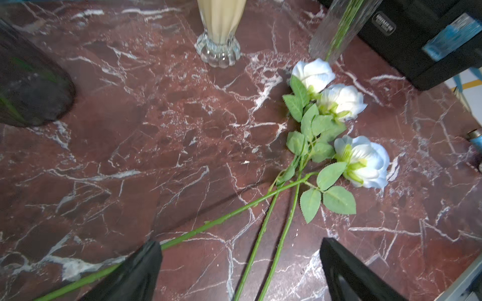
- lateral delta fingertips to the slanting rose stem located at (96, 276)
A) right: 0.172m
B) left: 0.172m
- B
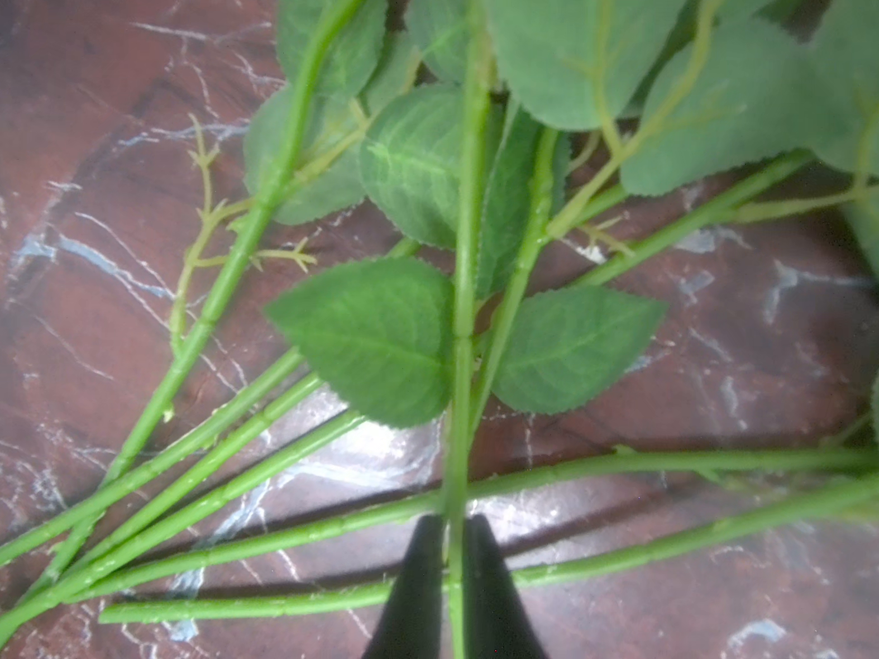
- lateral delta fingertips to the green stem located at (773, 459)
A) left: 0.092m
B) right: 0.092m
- B
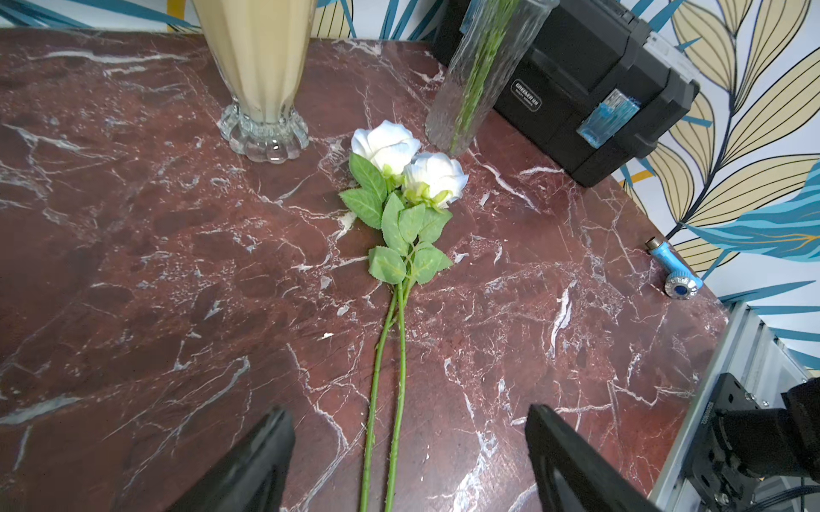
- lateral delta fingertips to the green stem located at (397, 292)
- left: 0.012m
